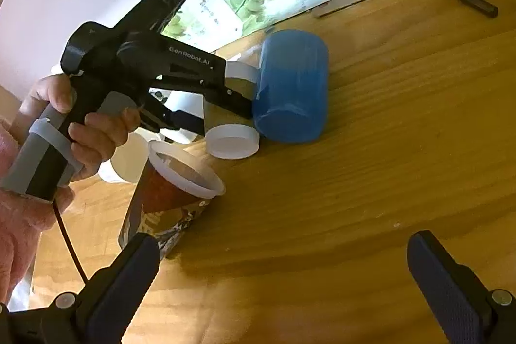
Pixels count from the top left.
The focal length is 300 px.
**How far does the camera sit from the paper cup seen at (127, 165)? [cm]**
Depth: 36.4 centimetres.

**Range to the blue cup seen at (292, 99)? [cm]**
Approximately 24.9 centimetres.

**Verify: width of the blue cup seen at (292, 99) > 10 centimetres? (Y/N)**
N

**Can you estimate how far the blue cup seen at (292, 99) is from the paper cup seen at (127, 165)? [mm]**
Around 254 millimetres, point to point.

